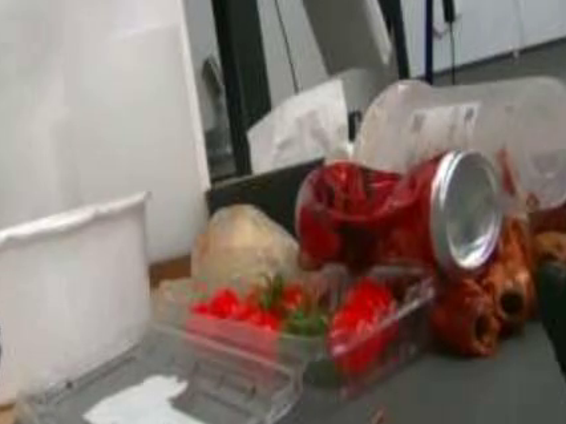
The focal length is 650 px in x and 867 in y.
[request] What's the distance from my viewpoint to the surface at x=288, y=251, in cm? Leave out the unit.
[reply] 55.1
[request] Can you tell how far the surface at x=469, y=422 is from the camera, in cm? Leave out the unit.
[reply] 29.5
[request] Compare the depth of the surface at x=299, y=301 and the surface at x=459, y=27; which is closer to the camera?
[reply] surface at x=299, y=301
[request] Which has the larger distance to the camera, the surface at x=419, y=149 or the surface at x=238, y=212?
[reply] surface at x=238, y=212
